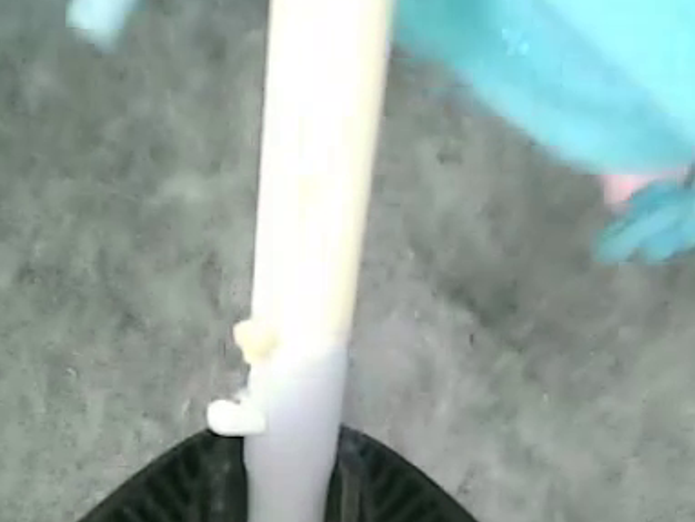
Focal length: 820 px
[INFO] the cream pen seen at x=313, y=193 depth value: 10.3 centimeters.
[INFO] the spot at x=171, y=170 depth (from camera): 18.1 centimeters.
[INFO] the spot at x=35, y=426 depth value: 21.1 centimeters.
[INFO] depth to the spot at x=53, y=157: 18.0 centimeters.
[INFO] measured depth of the spot at x=128, y=177: 18.2 centimeters.
[INFO] the spot at x=346, y=119-the spot at x=617, y=502 closer to camera: The spot at x=346, y=119.
[INFO] the cream pen seen at x=313, y=193 / the spot at x=53, y=157 distance: 9.8 centimeters.
[INFO] the spot at x=10, y=217 depth: 18.6 centimeters.
